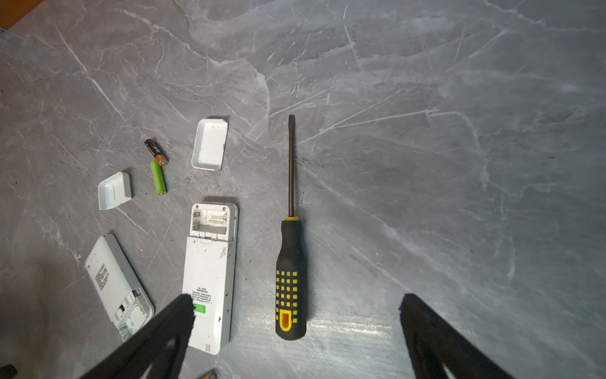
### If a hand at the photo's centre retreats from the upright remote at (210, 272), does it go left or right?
Right

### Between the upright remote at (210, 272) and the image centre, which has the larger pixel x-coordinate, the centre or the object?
The centre

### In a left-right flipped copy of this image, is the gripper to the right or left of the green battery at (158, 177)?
Left

